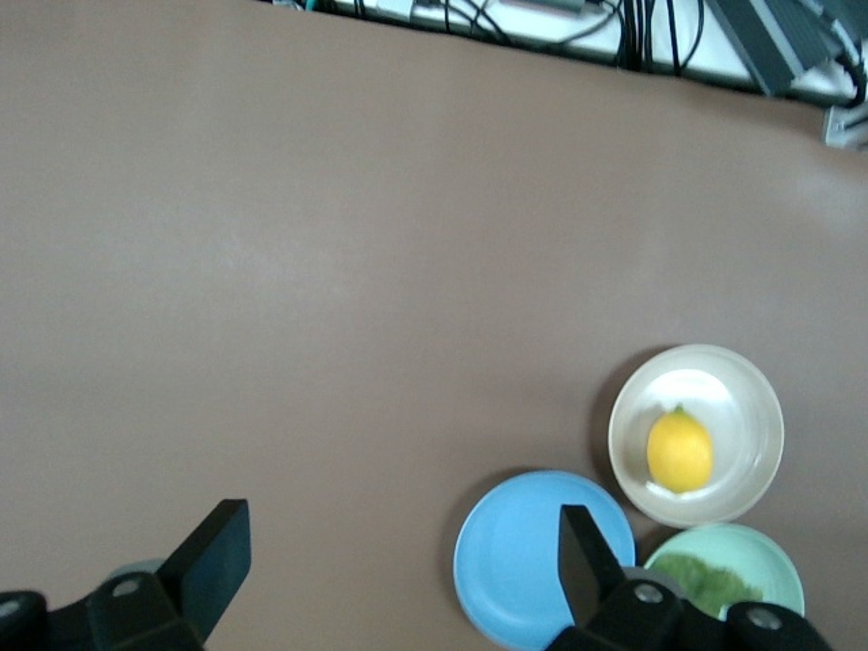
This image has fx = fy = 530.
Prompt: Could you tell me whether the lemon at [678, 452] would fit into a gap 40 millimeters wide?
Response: No

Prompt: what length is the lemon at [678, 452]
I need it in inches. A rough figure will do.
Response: 4 inches

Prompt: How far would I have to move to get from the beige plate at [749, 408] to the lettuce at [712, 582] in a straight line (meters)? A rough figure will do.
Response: 0.20 meters

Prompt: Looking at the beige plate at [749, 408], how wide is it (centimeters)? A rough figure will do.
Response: 20 centimeters

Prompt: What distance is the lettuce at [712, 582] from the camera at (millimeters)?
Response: 581 millimeters

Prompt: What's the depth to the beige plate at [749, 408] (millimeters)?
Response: 579 millimeters

